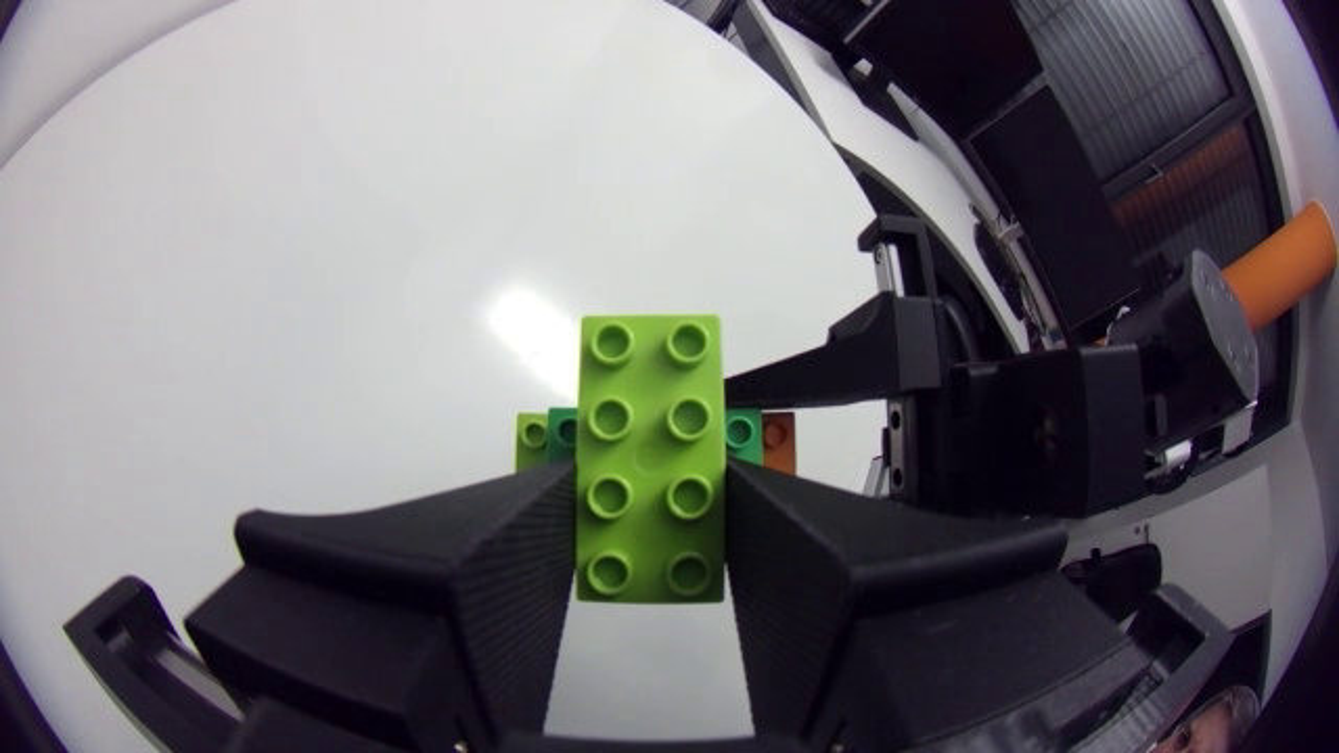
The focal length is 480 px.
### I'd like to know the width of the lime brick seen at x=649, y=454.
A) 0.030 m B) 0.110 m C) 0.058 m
A

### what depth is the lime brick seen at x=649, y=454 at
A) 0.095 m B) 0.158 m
A

